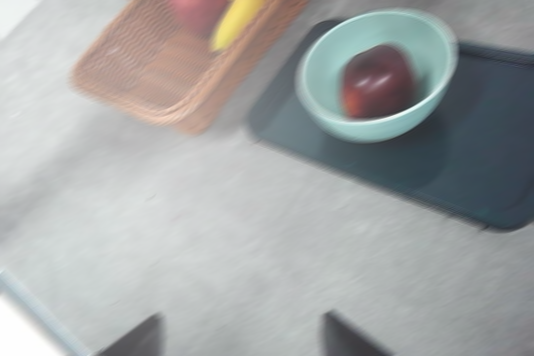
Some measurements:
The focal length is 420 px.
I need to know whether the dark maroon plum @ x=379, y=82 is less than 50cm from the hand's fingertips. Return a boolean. true
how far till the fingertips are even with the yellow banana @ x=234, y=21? 38.8cm.
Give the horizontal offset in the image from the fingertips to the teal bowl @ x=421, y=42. For the teal bowl @ x=421, y=42: 15.0cm right.
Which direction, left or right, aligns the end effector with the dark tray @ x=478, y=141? Right for the dark tray @ x=478, y=141.
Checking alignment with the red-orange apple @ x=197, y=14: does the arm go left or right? Left, I think.
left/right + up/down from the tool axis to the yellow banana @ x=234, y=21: About 0.6cm left and 10.9cm up.
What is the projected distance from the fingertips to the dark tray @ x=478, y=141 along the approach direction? 23.8cm more.
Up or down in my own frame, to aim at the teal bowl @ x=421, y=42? Up, in the camera frame.
